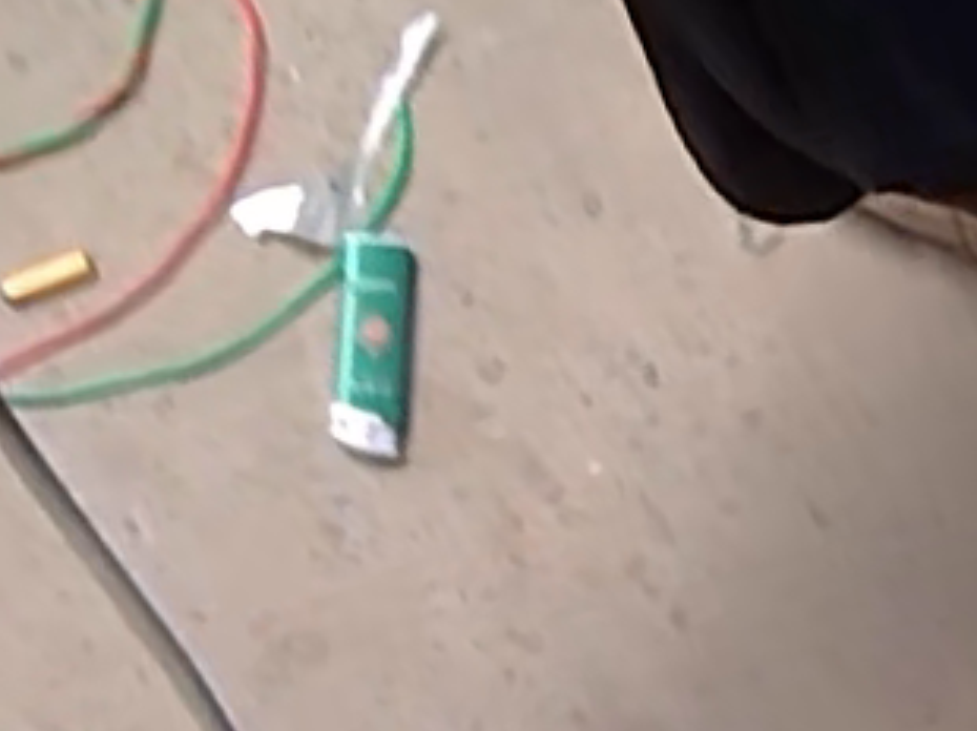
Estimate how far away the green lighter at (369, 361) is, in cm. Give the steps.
Opposite edges: (380, 235), (367, 462)
True size ≈ 8.2 cm
Size in the image = √((380 − 367)² + (462 − 235)²) = 227 px
Focal length ≈ 1830 px
Depth = focal length × true size ÷ size in the image = 1830 × 8.2 ÷ 227 = 66.1 cm
